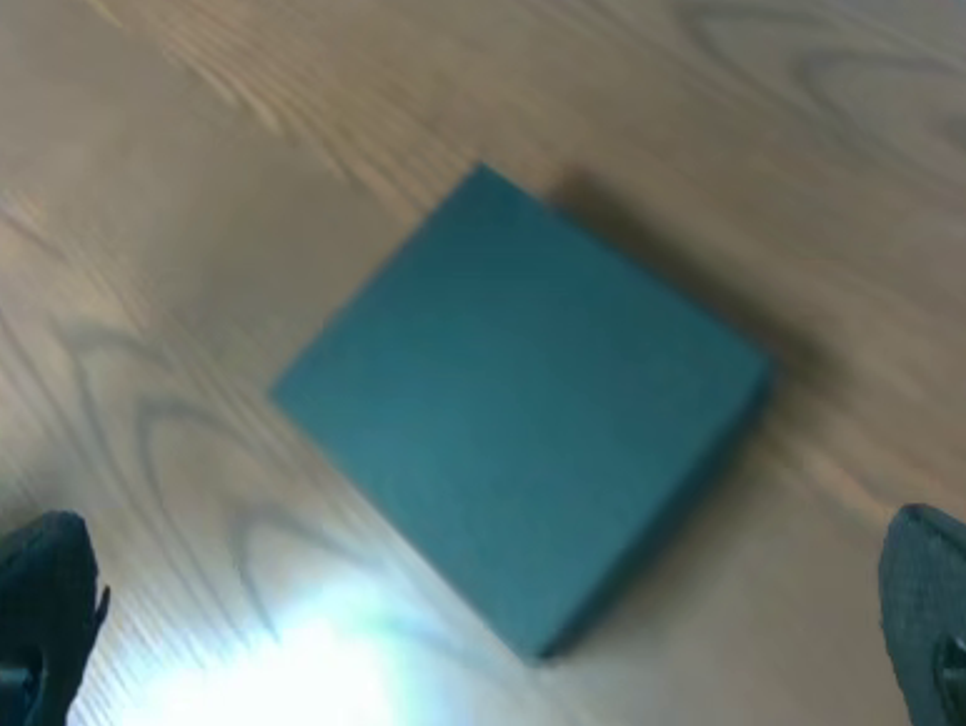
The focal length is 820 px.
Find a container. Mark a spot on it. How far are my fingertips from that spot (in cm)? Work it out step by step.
Where the fingertips would meet: at (473, 572), depth ≈ 9.5 cm
Container: at (521, 404), depth ≈ 41.2 cm
Ahead = object depth − fingertip depth = 41.2 − 9.5 = 31.7 cm
Right of the fingertips ≈ 2.4 cm
Down from the fingertips ≈ 3.1 cm
Straight-line distance = √(ahead² + right² + down²) = √(31.7² + 2.4² + 3.1²) = 31.9 cm
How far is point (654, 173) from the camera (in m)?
0.545
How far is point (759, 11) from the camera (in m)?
0.580
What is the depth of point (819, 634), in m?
0.411
